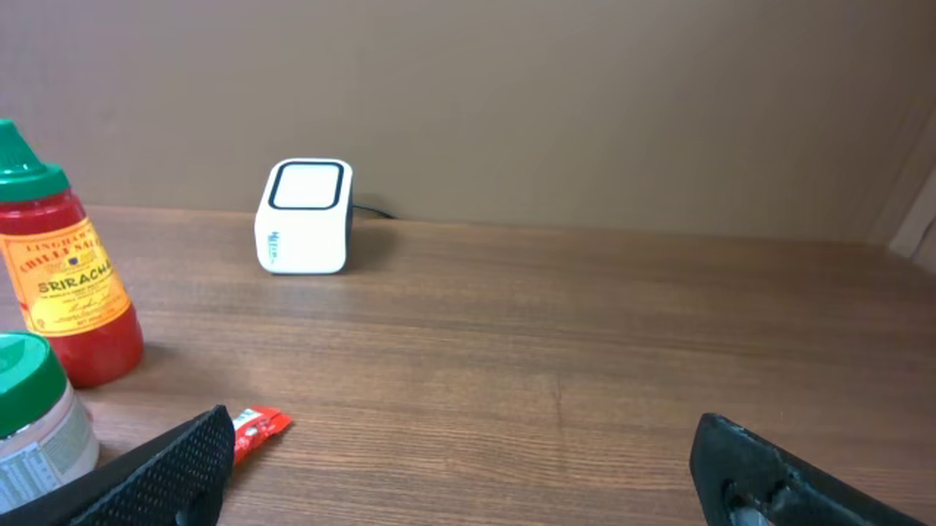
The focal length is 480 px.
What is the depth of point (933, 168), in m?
0.580
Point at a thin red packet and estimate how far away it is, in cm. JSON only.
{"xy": [261, 421], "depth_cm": 30.6}
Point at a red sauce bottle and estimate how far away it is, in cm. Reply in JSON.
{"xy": [76, 306], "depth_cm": 31.0}
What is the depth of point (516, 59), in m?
0.538
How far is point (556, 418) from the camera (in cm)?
33.3
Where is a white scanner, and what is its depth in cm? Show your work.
Pixel: (303, 212)
Edge pixels: (256, 216), (351, 216)
Size in the image = 351 − 256 = 95 px
True size ≈ 9.5 cm
Distance from the camera = focal length × true size / size in the image = 480 × 9.5 / 95 = 48.0 cm
